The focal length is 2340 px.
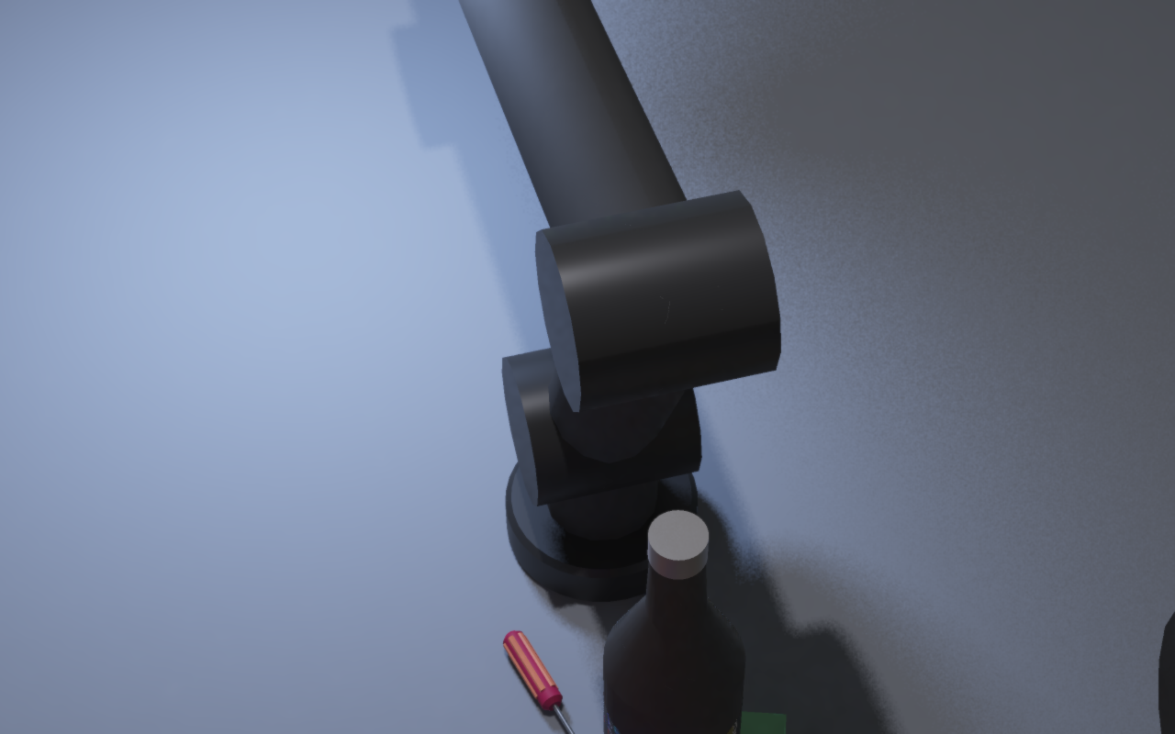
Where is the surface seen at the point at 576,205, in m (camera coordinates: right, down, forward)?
(-0.005, -0.083, 1.194)

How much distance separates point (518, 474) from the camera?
1.51m

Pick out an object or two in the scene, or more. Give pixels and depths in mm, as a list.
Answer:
- bottle (674, 645): 1200 mm

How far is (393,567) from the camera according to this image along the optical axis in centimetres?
150.7

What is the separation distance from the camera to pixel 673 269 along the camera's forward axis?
3.711 ft

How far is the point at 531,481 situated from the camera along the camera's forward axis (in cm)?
142.0

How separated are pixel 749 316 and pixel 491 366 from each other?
49.5 cm

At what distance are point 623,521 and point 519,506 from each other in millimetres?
72

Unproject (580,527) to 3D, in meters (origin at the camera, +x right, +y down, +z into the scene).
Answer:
(-0.004, 0.101, 1.470)

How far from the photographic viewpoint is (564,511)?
1.47 metres

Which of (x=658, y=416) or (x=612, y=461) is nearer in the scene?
(x=658, y=416)

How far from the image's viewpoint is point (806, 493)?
1.54 m

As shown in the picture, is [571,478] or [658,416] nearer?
[658,416]

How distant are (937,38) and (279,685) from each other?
2.417ft

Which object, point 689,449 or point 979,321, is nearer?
point 689,449

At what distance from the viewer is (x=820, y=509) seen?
153.2 centimetres

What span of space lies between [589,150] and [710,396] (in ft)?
1.34

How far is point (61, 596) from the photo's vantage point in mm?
1496
